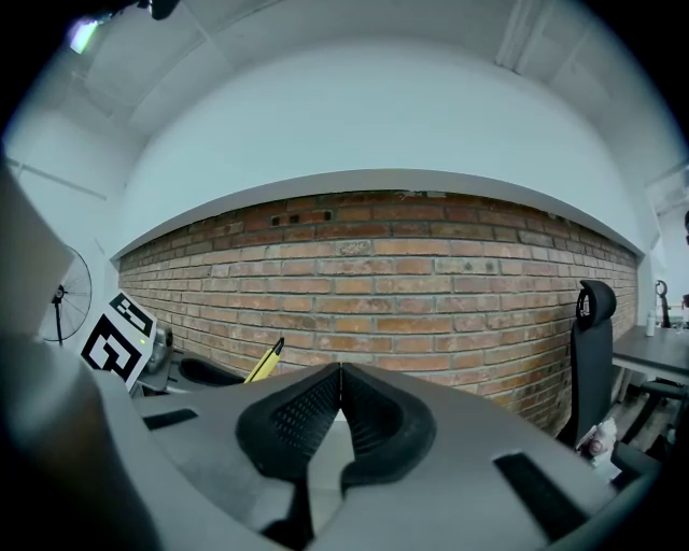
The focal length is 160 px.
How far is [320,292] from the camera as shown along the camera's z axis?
480 mm

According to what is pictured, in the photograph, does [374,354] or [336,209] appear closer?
[374,354]

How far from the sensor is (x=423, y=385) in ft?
0.227

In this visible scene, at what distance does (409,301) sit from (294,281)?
1.149ft

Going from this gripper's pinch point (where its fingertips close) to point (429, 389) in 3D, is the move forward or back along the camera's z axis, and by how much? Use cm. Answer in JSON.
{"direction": "back", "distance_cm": 4.2}

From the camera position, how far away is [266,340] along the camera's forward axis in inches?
19.41

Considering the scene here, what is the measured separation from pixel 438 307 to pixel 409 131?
49.7 centimetres

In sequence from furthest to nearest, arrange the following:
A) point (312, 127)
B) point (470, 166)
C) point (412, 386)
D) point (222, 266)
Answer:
point (222, 266) > point (312, 127) > point (470, 166) > point (412, 386)

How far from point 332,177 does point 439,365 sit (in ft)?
1.986

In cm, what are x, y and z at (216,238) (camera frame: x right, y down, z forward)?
(-53.6, -16.1, 56.7)

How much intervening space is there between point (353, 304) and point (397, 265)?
169 millimetres

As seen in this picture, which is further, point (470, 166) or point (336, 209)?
point (336, 209)

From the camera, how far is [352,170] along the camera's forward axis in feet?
1.167

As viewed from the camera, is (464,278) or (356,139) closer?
(356,139)

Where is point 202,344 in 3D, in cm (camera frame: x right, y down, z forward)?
(-61.1, 29.2, 53.6)

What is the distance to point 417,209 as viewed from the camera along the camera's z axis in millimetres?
454

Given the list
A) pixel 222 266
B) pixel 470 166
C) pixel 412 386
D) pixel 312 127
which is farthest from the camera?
pixel 222 266

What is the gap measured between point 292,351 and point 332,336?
0.144 m

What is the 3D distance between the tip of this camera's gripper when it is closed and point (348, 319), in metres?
0.361

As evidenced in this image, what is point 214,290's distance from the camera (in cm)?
54.6

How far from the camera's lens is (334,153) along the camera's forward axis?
0.363 m

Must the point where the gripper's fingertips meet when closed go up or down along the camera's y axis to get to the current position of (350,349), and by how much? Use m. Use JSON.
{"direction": "down", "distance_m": 0.159}

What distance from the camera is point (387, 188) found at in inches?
16.73

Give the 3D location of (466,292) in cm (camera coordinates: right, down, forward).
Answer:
(35.6, 4.5, 41.2)

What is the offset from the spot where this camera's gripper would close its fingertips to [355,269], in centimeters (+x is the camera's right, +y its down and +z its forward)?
(3.8, -7.4, 36.4)

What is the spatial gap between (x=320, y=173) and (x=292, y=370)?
1.912 ft

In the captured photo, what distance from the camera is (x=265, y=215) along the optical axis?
1.756 feet
